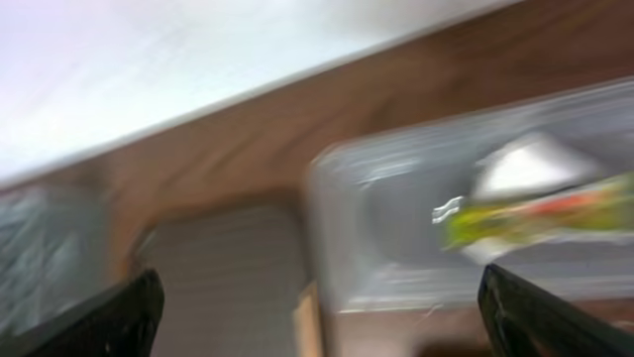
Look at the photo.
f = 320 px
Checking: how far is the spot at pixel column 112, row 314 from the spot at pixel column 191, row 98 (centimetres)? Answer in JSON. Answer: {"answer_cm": 39.8}
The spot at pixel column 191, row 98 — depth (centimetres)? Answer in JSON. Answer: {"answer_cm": 42.9}
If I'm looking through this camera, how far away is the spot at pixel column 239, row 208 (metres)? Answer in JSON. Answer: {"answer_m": 0.434}
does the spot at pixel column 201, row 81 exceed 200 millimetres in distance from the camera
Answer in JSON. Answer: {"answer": true}
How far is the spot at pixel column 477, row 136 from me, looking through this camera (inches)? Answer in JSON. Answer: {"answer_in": 12.8}
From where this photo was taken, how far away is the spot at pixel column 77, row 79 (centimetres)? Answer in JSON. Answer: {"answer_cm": 35.4}
